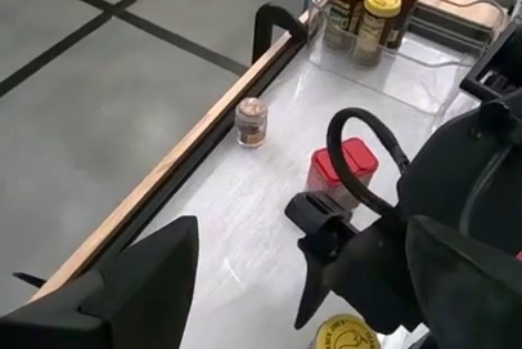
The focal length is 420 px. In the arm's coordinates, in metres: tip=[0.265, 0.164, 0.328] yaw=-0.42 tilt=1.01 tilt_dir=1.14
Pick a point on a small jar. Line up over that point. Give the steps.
Small jar: pixel (250, 111)
Where the gripper would land: below the image
Error right in the image: about -0.029 m
Error up in the image: about 0.317 m
Image right, in the arm's axes = (cos(yaw), sin(yaw)) = (cos(-0.42), sin(-0.42)) = (0.913, -0.408)
Image up, in the arm's axes = (-sin(yaw), cos(yaw)) = (0.408, 0.913)
Move = error right * image right + error up * image up = -0.029 * (0.913, -0.408) + 0.317 * (0.408, 0.913) = (0.103, 0.301) m
New position = tip + move = (0.265, 0.164) + (0.103, 0.301) = (0.368, 0.465) m
Length of the move = sqrt(0.103^2 + 0.301^2) = 0.318 m
Lined up to begin with (within 0.02 m)? 0.318 >= 0.02, so no
